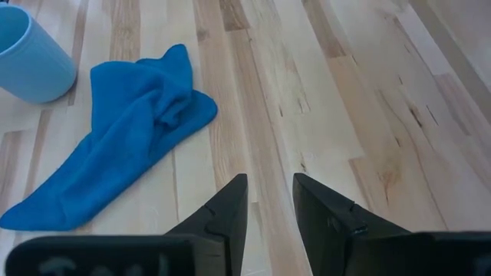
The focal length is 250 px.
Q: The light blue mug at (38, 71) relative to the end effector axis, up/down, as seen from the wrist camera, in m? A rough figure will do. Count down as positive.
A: -0.03
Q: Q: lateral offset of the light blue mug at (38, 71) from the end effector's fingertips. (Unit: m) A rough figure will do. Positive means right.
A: -0.26
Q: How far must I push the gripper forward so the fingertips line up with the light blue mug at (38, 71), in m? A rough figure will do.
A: 0.21
